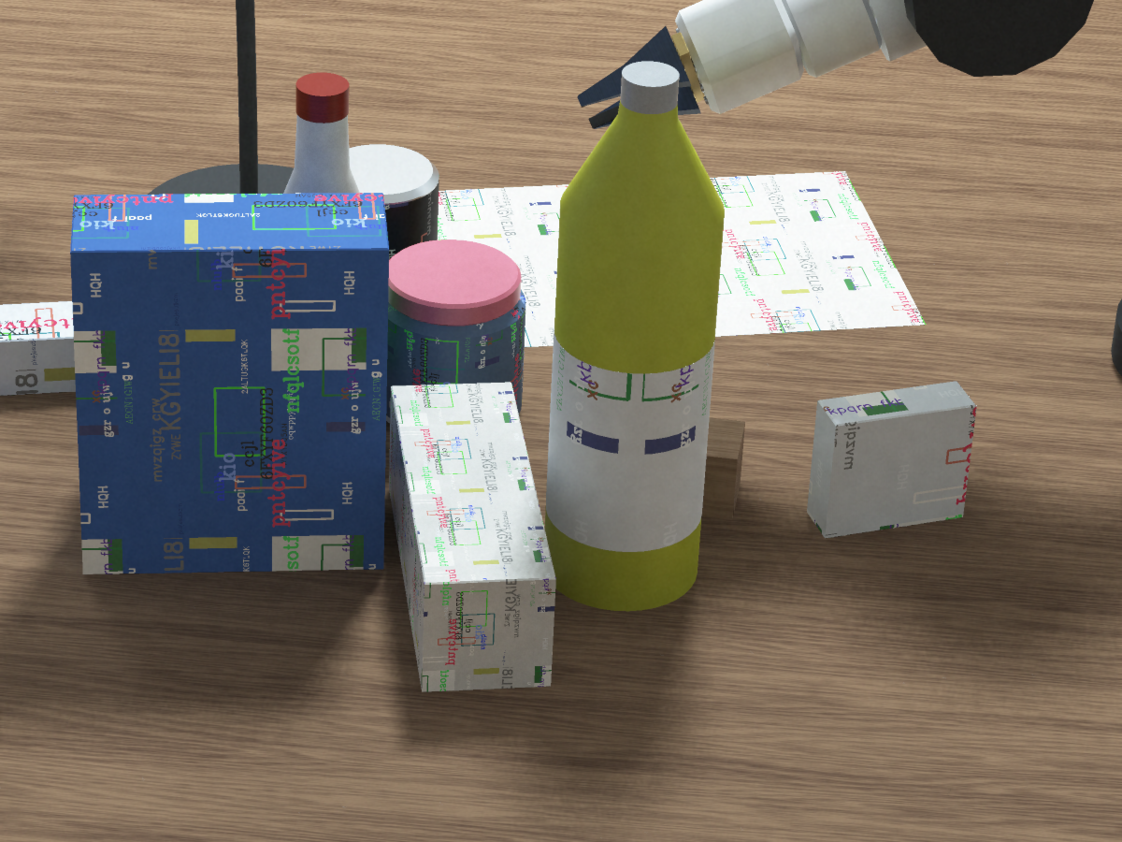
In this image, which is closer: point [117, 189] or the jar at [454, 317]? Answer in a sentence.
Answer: The jar at [454, 317] is closer.
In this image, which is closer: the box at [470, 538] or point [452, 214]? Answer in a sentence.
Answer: The box at [470, 538] is closer.
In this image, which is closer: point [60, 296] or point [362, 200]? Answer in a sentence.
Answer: Point [362, 200] is closer.
